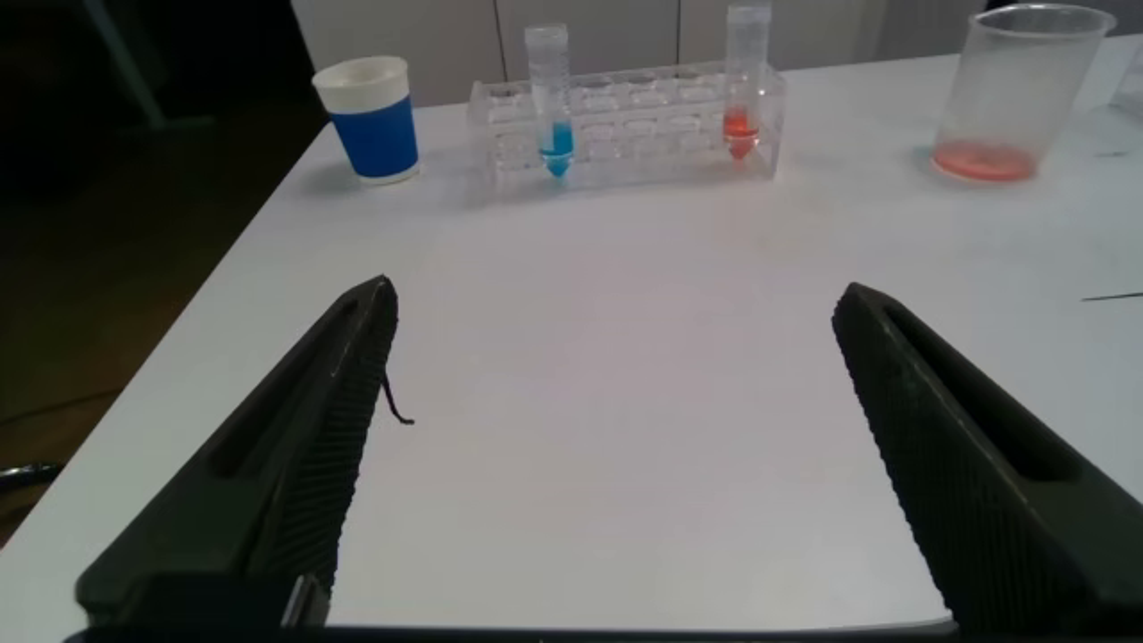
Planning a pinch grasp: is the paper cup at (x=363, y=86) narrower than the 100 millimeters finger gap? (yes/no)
yes
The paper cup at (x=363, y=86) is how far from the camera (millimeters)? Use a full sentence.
The paper cup at (x=363, y=86) lies at roughly 449 millimeters from the camera.
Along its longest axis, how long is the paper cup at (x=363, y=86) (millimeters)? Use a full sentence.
In the real world, the longest dimension of the paper cup at (x=363, y=86) is about 108 millimeters.
